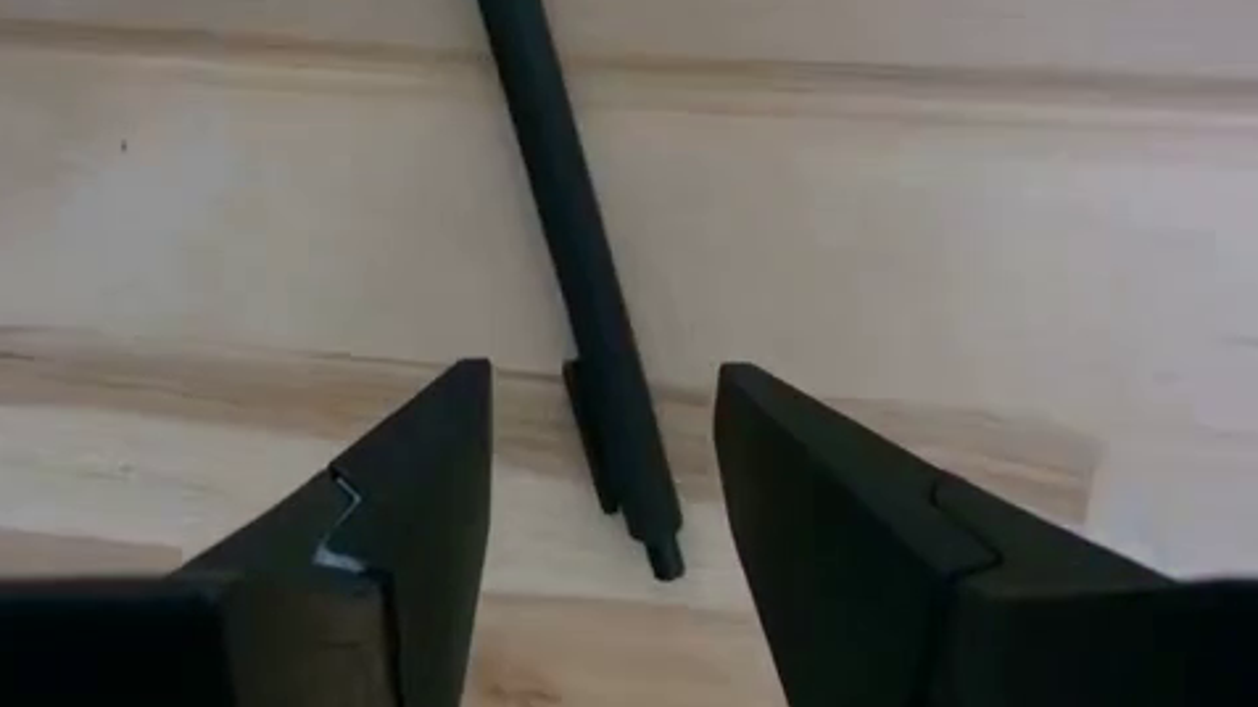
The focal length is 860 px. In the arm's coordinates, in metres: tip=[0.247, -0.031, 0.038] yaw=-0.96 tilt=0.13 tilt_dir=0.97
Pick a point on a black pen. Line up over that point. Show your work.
Black pen: at (547, 162)
Where the gripper would land: (595, 298)
Gap right in the image ≈ -0.009 m
Gap up in the image ≈ 0.024 m
Image right, in the arm's axes = (cos(yaw), sin(yaw)) = (cos(-0.96), sin(-0.96)) = (0.574, -0.819)
Image up, in the arm's axes = (-sin(yaw), cos(yaw)) = (0.819, 0.574)
Move = gap right * image right + gap up * image up = -0.009 * (0.574, -0.819) + 0.024 * (0.819, 0.574) = (0.014, 0.021) m
Target = tip + move = (0.247, -0.031) + (0.014, 0.021) = (0.261, -0.010) m
Length of the move = sqrt(0.014^2 + 0.021^2) = 0.025 m
Lined up already (within 0.02 m)? 0.025 >= 0.02, so no
